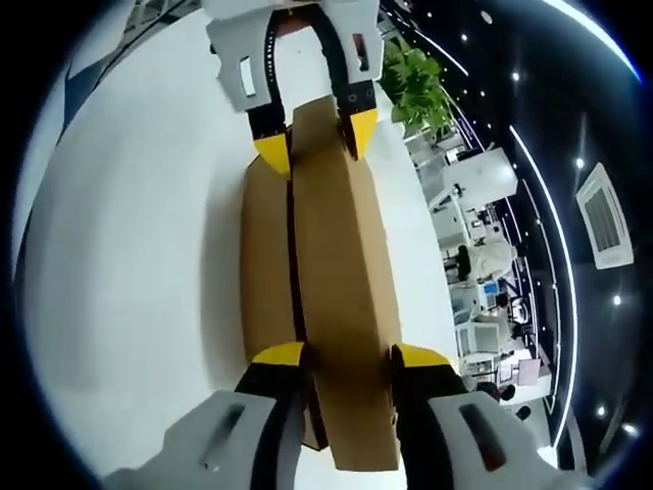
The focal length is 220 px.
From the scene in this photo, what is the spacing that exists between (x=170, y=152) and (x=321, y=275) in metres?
0.21

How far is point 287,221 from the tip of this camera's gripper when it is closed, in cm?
9.8

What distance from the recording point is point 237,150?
0.23 metres

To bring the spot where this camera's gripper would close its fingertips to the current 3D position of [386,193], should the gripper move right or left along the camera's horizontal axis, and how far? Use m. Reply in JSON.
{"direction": "right", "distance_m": 0.119}

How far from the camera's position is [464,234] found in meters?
2.53

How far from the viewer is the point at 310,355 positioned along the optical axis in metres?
0.11

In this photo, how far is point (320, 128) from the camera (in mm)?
152

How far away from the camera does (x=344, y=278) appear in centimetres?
11.5

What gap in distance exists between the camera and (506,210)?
417.9 centimetres

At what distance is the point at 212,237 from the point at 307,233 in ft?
0.40

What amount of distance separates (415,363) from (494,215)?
226.99 inches

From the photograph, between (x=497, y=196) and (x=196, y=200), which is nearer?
(x=196, y=200)

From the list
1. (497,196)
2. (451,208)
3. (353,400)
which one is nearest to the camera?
(353,400)

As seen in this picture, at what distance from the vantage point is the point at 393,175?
27.71 inches

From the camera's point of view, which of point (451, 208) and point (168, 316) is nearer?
point (168, 316)

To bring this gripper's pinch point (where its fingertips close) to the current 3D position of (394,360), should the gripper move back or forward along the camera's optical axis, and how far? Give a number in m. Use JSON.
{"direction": "back", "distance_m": 0.032}

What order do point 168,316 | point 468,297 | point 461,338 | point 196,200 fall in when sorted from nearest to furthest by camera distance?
point 168,316 < point 196,200 < point 461,338 < point 468,297

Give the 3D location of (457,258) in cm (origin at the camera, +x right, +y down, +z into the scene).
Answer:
(138.0, 10.9, 225.9)

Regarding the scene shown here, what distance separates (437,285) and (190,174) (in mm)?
805

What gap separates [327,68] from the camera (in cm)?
60.5

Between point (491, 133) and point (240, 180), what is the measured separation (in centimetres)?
595.4

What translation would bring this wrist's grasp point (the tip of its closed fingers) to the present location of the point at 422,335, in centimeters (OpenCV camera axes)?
(21.1, 17.5, 38.8)

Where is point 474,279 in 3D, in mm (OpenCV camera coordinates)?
(1565, 345, 2128)

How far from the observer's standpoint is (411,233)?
657 millimetres

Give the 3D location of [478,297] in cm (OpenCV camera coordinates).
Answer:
(173.6, 60.6, 225.8)

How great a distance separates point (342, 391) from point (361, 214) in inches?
4.04

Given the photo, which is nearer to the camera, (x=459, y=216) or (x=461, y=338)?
(x=461, y=338)
